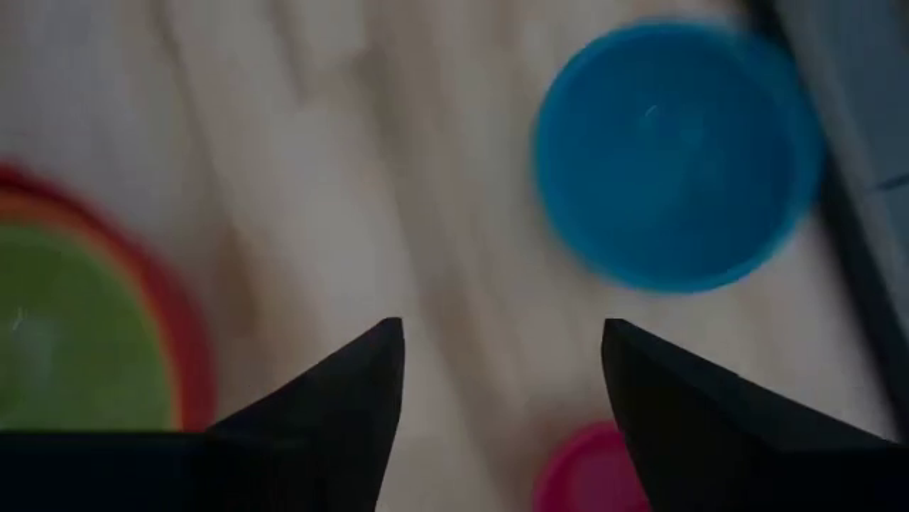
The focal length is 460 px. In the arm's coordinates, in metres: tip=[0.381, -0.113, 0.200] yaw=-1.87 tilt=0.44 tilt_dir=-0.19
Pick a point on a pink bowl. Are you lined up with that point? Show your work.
Pink bowl: pixel (588, 482)
Going straight down, the gripper lands at: (488, 308)
Error right in the picture ≈ 0.061 m
Error up in the picture ≈ -0.107 m
Picture right, in the arm's axes = (cos(yaw), sin(yaw)) = (cos(-1.87), sin(-1.87)) = (-0.295, -0.956)
Picture up, in the arm's axes = (-sin(yaw), cos(yaw)) = (0.956, -0.295)
Move = error right × picture right + error up × picture up = 0.061 × (-0.295, -0.956) + (-0.107) × (0.956, -0.295) = (-0.120, -0.027) m
Target = tip + move = (0.381, -0.113) + (-0.120, -0.027) = (0.261, -0.140) m
Distance to move = √((-0.120)² + (-0.027)²) = 0.123 m
Lined up (within 0.02 m)? 0.123 ≥ 0.02, so no
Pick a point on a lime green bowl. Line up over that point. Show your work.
Lime green bowl: pixel (83, 361)
Going straight down, the gripper lands at: (488, 308)
Error right in the picture ≈ -0.241 m
Error up in the picture ≈ -0.032 m
Picture right, in the arm's axes = (cos(yaw), sin(yaw)) = (cos(-1.87), sin(-1.87)) = (-0.295, -0.956)
Picture up, in the arm's axes = (-sin(yaw), cos(yaw)) = (0.956, -0.295)
Move = error right × picture right + error up × picture up = -0.241 × (-0.295, -0.956) + (-0.032) × (0.956, -0.295) = (0.041, 0.240) m
Target = tip + move = (0.381, -0.113) + (0.041, 0.240) = (0.422, 0.127) m
Distance to move = √(0.041² + 0.240²) = 0.243 m
Already lined up (within 0.02 m)? 0.243 ≥ 0.02, so no
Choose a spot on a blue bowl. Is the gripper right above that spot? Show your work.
Blue bowl: pixel (679, 141)
Going straight down, the gripper lands at: (488, 308)
Error right in the picture ≈ 0.119 m
Error up in the picture ≈ 0.104 m
Picture right, in the arm's axes = (cos(yaw), sin(yaw)) = (cos(-1.87), sin(-1.87)) = (-0.295, -0.956)
Picture up, in the arm's axes = (-sin(yaw), cos(yaw)) = (0.956, -0.295)
Move = error right × picture right + error up × picture up = 0.119 × (-0.295, -0.956) + 0.104 × (0.956, -0.295) = (0.064, -0.144) m
Target = tip + move = (0.381, -0.113) + (0.064, -0.144) = (0.445, -0.257) m
Distance to move = √(0.064² + (-0.144)²) = 0.158 m
Lined up (within 0.02 m)? 0.158 ≥ 0.02, so no
